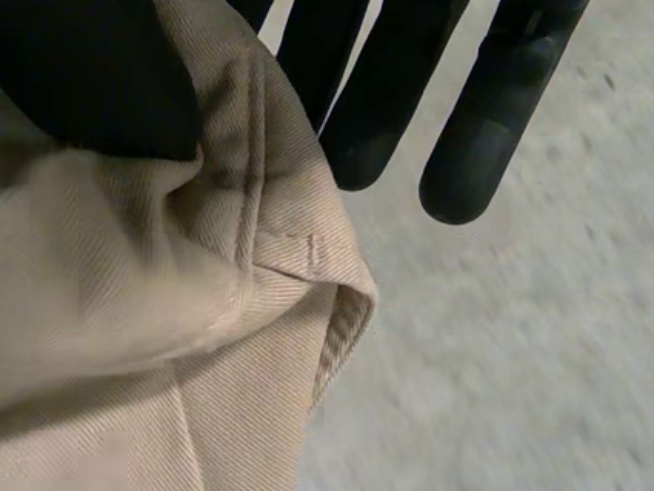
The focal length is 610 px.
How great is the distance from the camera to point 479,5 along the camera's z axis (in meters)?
0.565

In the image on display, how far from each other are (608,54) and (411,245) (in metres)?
0.238

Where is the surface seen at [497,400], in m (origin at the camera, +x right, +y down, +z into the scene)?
(0.133, 0.122, 0.501)

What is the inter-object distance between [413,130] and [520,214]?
0.119 meters

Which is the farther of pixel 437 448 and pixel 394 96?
pixel 437 448

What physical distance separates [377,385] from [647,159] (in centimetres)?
28.8

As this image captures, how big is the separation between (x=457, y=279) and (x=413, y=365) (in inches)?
3.18

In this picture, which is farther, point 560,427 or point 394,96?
point 560,427

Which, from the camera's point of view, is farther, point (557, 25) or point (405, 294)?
point (405, 294)

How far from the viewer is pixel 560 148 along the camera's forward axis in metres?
0.529

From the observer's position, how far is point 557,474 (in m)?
0.484

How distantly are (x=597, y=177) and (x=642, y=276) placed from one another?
8.5 centimetres

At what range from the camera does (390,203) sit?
0.546 metres

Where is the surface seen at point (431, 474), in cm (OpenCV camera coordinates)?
(8.1, 18.0, 49.9)

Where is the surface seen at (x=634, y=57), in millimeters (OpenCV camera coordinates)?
(262, -161, 532)

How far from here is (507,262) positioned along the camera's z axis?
0.519m

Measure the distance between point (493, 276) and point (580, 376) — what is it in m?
0.099

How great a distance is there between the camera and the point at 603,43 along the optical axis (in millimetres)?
539

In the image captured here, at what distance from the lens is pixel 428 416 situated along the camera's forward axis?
50.8 centimetres

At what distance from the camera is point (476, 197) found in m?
0.123

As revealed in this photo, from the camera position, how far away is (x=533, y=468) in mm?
488
